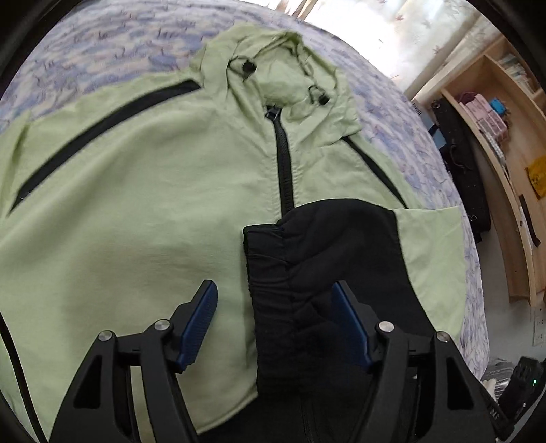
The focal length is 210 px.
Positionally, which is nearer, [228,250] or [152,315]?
[152,315]

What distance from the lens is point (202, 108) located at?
5.99 inches

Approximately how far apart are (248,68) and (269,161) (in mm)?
129

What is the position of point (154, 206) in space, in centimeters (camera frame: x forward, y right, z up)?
(11.9, -7.5, 1.6)

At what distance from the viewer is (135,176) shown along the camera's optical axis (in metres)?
0.115

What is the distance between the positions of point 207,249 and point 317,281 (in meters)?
0.077

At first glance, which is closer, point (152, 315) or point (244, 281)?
point (152, 315)

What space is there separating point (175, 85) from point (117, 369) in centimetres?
22.0

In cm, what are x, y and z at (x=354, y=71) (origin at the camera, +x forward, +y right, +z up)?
(44.4, 24.0, 46.4)

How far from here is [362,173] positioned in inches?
9.14

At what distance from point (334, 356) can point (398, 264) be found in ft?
0.406

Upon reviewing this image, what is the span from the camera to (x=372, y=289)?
0.160m

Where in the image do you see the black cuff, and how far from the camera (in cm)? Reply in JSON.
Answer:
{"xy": [273, 245], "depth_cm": 14.2}

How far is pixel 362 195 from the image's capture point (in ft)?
0.712

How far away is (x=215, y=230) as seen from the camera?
133 millimetres

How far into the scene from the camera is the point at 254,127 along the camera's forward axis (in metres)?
0.180

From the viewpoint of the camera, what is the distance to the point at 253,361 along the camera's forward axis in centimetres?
11.2

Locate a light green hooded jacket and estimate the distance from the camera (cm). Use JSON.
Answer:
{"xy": [137, 211], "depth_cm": 11.2}
